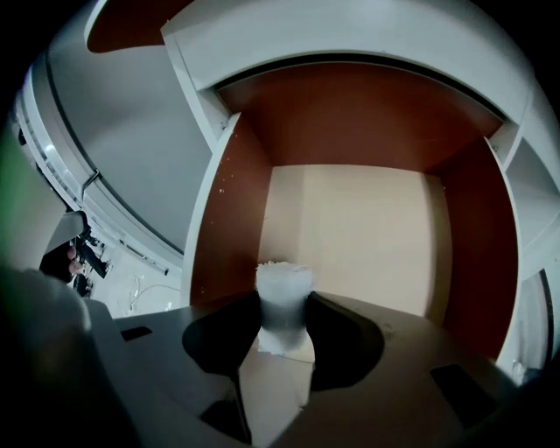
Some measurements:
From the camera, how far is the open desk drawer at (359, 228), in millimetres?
152 mm
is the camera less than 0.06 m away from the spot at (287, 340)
no
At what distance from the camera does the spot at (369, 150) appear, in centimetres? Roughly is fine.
14 cm
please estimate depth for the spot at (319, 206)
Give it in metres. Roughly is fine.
0.17 m
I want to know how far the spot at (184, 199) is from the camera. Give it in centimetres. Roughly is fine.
44 cm
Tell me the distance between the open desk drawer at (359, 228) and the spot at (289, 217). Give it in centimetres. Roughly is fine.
9 cm
